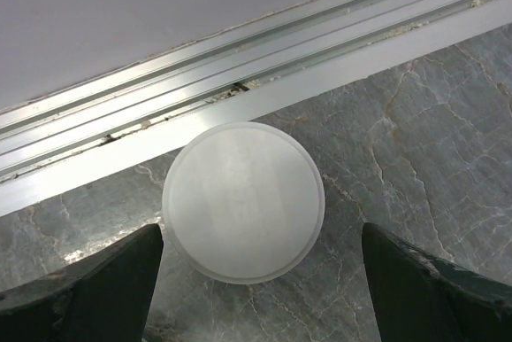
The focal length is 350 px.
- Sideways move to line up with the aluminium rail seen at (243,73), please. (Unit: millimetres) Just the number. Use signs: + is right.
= -12
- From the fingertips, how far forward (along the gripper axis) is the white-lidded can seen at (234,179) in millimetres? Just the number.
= 10
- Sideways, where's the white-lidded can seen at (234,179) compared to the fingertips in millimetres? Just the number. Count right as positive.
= -10
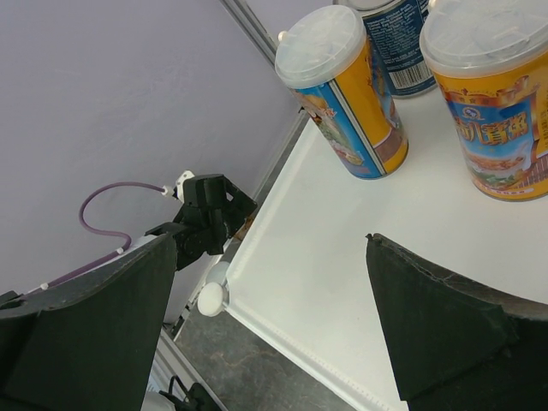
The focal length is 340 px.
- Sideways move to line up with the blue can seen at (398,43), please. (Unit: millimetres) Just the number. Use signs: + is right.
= +107
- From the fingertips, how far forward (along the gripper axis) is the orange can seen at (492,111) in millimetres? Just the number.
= 65
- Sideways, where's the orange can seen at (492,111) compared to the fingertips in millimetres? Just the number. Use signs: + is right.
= +116
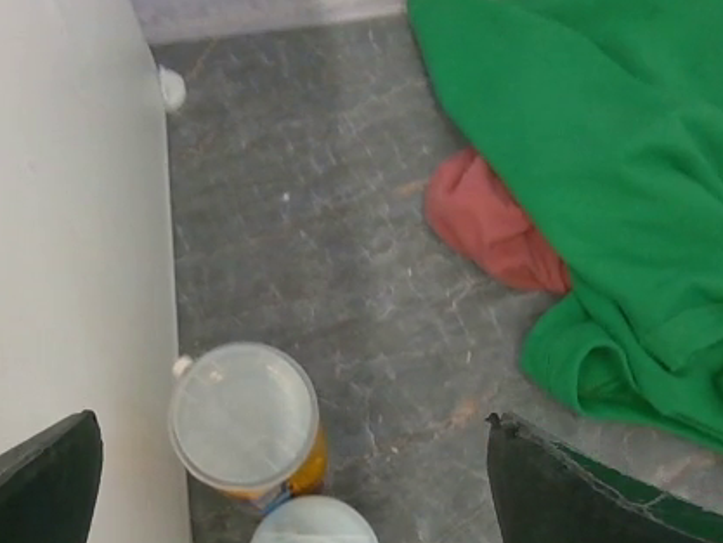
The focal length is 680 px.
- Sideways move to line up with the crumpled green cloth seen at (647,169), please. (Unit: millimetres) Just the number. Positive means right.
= +203
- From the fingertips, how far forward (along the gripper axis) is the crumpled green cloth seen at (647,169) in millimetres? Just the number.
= 247
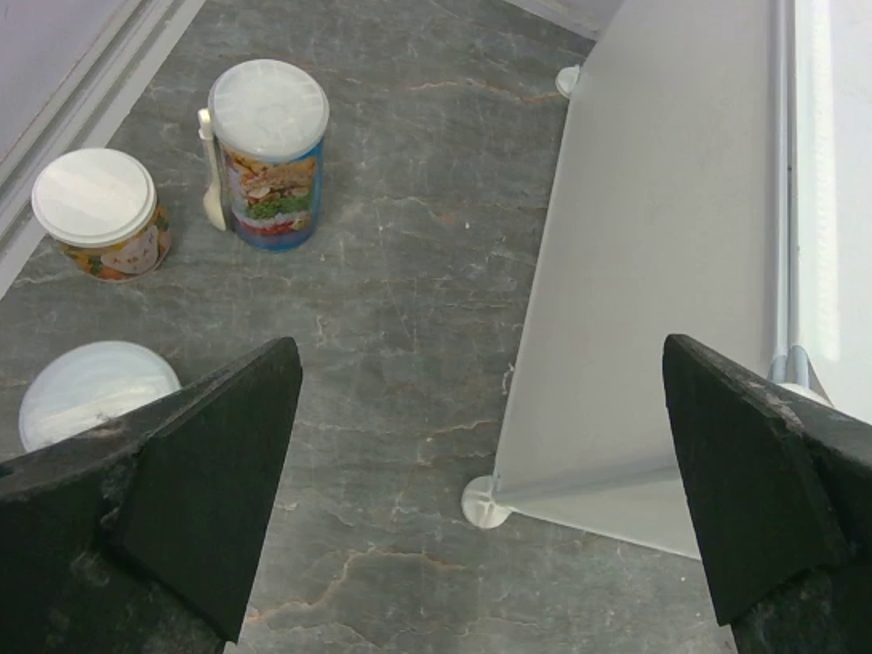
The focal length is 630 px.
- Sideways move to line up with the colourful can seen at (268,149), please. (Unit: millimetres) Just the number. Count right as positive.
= -121
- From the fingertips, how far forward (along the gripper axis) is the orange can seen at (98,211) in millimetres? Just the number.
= 188
